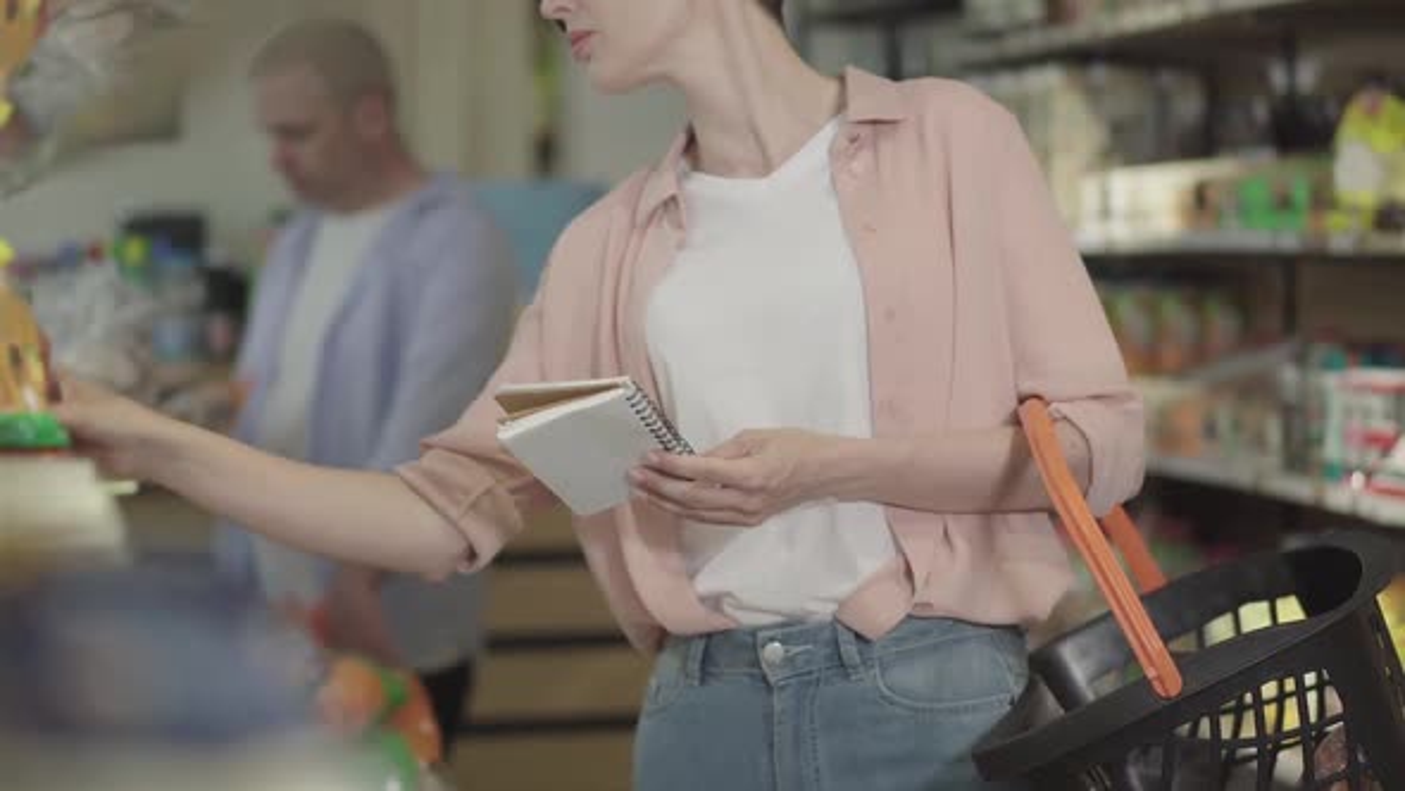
Looking at this photo, what's the depth of the blurred man near (363,337), in feet? 11ft
For my lab report, what is the width of the pink button-up shirt near (929,363), in feet? 2ft
What depth does the camera see the pink button-up shirt near (929,363) at, in feet? 7ft
How far from the camera would you say the spiral notepad near (584,437) is, in feet? 7ft
